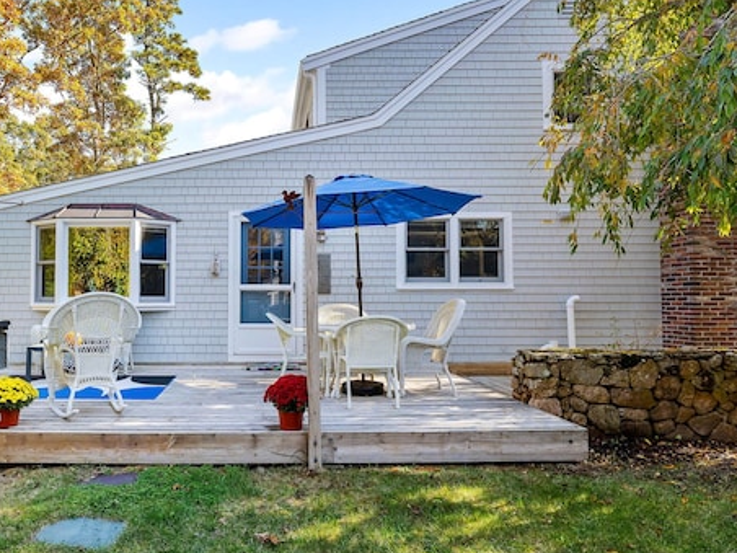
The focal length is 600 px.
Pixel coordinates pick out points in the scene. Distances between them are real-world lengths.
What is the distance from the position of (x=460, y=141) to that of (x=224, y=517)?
6.68 m

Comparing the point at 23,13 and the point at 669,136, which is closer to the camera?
the point at 669,136

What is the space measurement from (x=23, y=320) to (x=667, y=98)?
791cm

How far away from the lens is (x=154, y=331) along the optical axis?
26.6 ft

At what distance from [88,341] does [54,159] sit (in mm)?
18003

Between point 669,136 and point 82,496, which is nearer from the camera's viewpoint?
point 82,496

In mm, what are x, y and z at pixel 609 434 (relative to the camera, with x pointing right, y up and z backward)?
(2059, -1367, -5366)

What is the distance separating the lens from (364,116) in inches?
334

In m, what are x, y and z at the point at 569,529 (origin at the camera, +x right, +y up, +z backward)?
(1.07, -1.35, -3.30)

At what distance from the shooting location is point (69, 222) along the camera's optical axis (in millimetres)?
7842

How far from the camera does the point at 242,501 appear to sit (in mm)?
3515

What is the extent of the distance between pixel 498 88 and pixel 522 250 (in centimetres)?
232

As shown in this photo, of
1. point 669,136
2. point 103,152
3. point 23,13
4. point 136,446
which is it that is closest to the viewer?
point 136,446

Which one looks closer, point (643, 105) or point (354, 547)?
point (354, 547)

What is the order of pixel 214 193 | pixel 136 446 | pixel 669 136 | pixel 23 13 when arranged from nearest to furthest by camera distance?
1. pixel 136 446
2. pixel 669 136
3. pixel 214 193
4. pixel 23 13

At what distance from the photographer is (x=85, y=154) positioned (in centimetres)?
1907

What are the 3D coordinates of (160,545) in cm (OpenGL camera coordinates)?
(-103, -133, -288)

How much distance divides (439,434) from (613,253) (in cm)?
563

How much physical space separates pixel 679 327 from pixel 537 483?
17.9ft

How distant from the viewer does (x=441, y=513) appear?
3.46 metres

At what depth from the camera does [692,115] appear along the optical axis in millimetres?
4063

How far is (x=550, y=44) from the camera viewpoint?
9.02m

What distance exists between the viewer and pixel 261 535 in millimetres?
3055
